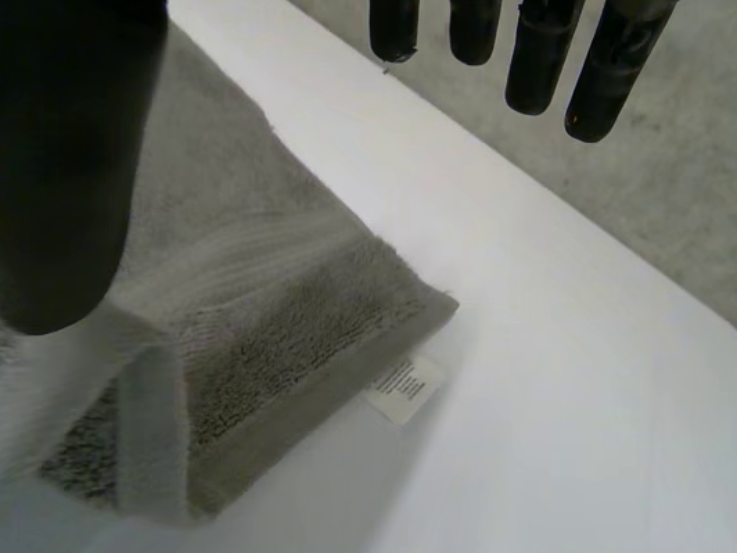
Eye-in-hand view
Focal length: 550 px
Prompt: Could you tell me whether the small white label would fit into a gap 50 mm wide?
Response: yes

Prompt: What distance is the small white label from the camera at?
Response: 263 mm

